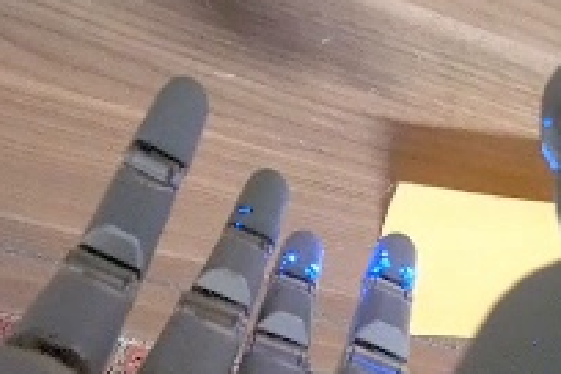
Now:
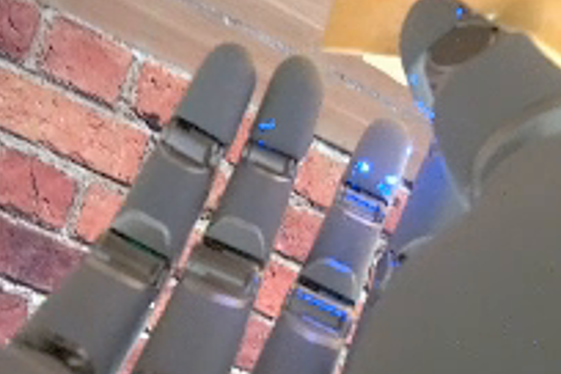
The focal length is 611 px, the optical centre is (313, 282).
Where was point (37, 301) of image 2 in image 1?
out of view
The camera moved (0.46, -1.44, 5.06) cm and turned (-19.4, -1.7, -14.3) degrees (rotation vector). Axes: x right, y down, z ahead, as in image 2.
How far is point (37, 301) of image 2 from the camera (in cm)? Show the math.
Match in image 1: out of view, so can't triangulate
Depth ≈ 69.0 cm
